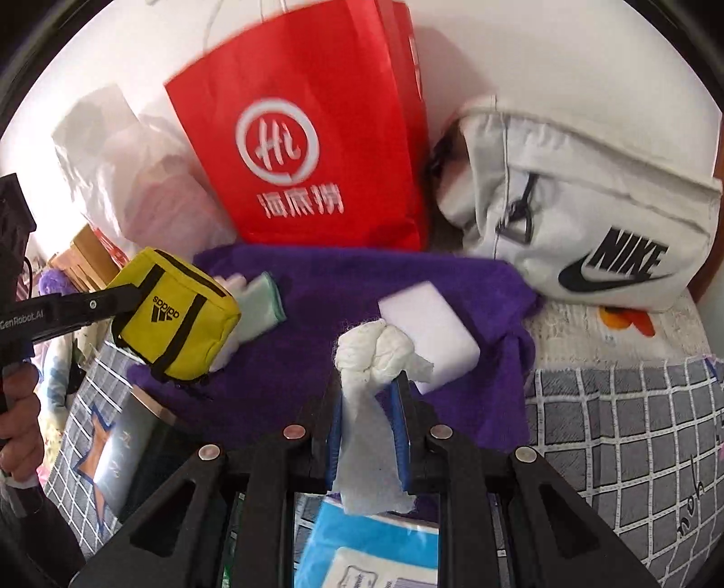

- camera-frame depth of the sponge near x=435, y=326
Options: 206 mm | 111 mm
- 206 mm
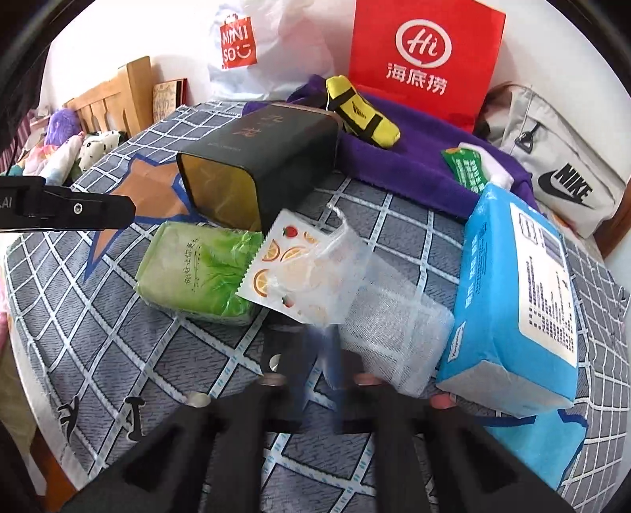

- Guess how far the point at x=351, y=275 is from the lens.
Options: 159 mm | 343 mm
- 159 mm
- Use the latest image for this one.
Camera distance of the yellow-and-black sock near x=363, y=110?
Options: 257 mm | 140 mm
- 257 mm
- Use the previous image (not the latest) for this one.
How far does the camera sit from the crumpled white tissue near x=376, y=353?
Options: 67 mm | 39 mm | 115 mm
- 115 mm
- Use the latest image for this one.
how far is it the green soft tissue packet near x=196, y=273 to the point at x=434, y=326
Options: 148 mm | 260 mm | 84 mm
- 148 mm
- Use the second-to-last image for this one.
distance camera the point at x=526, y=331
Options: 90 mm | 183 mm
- 183 mm
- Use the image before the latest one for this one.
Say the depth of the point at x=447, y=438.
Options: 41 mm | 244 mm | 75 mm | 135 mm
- 75 mm
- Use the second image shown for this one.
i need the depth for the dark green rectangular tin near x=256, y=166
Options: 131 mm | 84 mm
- 131 mm
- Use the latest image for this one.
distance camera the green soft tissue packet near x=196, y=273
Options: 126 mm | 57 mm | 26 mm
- 126 mm
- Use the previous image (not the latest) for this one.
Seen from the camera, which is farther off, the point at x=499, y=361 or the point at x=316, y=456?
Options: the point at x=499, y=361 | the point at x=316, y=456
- the point at x=499, y=361
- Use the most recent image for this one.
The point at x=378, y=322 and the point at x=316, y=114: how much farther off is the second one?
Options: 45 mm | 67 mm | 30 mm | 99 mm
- 45 mm
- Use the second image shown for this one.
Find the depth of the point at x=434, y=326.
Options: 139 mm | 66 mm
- 139 mm
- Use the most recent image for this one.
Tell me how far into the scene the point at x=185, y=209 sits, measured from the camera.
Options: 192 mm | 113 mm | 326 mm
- 192 mm
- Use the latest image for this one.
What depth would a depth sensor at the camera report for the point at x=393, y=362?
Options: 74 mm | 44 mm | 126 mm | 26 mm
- 126 mm
